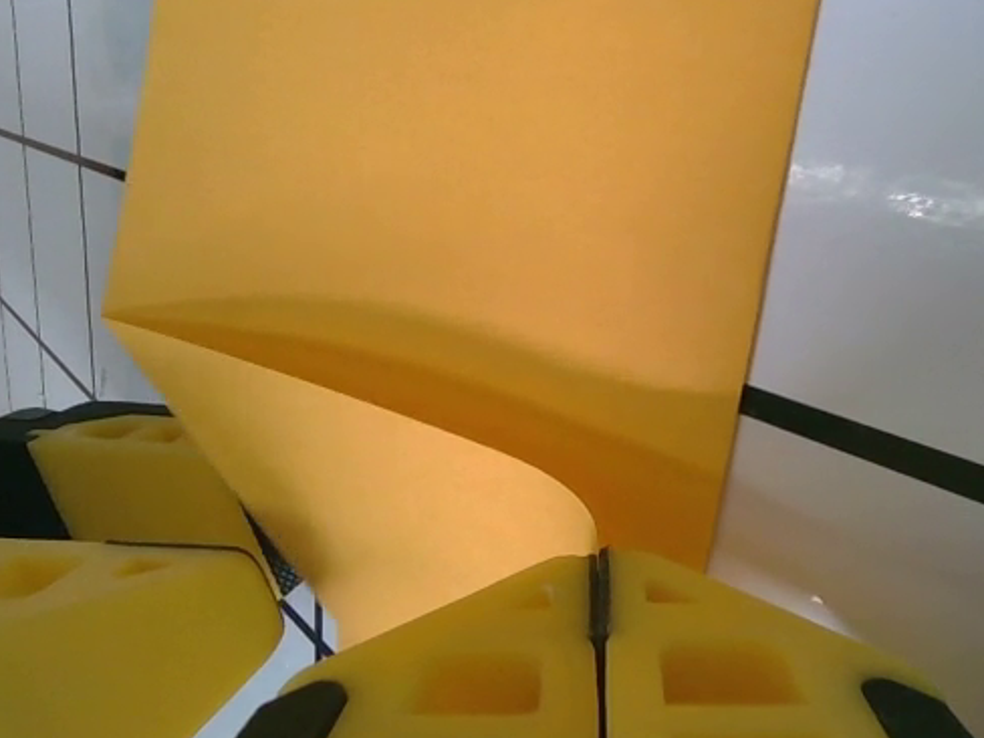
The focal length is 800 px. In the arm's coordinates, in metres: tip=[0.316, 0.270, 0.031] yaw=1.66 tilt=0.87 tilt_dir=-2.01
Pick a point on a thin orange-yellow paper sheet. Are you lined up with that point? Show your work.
Thin orange-yellow paper sheet: at (474, 79)
Spot straight below the gripper: (698, 555)
Error right in the image: about -0.034 m
Error up in the image: about 0.067 m
Image right, in the arm's axes = (cos(yaw), sin(yaw)) = (cos(1.66), sin(1.66)) = (-0.089, 0.996)
Image up, in the arm's axes = (-sin(yaw), cos(yaw)) = (-0.996, -0.089)
Move = error right * image right + error up * image up = -0.034 * (-0.089, 0.996) + 0.067 * (-0.996, -0.089) = (-0.064, -0.040) m
Goal = tip + move = (0.316, 0.270) + (-0.064, -0.040) = (0.252, 0.230) m
Distance to move = sqrt((-0.064)^2 + (-0.040)^2) = 0.075 m
Lined up (within 0.02 m)? 0.075 >= 0.02, so no
